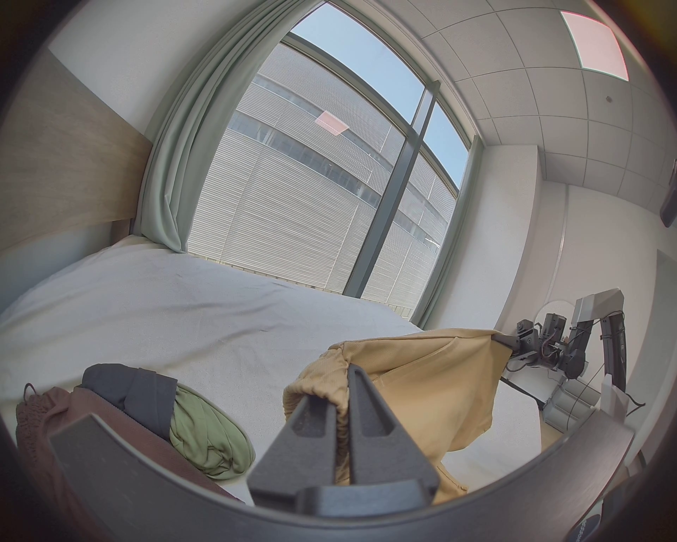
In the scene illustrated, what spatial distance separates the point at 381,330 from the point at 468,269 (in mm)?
1551

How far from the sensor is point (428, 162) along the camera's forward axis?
1.67m

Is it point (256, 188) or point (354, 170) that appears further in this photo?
point (354, 170)

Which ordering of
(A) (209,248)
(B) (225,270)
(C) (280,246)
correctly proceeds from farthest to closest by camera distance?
(C) (280,246) > (A) (209,248) > (B) (225,270)

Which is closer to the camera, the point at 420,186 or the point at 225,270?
the point at 225,270

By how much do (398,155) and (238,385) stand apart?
1960 mm

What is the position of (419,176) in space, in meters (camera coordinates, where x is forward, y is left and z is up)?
(1.643, -0.832, 0.966)

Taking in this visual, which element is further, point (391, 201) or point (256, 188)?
point (391, 201)

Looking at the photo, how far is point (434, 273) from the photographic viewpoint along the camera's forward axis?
1.93 metres

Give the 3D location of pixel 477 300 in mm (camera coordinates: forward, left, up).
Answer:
(1663, -1498, -316)

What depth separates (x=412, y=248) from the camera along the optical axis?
1.79m

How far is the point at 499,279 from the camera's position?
152.8 cm

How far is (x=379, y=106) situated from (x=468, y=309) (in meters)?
2.18

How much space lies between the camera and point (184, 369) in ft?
0.83

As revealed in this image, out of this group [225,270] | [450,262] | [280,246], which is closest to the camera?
[225,270]

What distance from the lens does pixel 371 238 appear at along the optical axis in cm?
153.4

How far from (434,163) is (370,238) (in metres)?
1.19

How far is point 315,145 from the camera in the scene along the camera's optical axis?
1.12 metres

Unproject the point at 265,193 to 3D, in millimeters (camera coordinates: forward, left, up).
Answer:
(1049, 456, 489)

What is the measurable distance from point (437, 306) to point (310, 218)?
5.730 feet

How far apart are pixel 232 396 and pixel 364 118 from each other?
1825mm

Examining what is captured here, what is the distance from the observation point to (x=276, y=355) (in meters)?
0.44

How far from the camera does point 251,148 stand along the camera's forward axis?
90.9cm
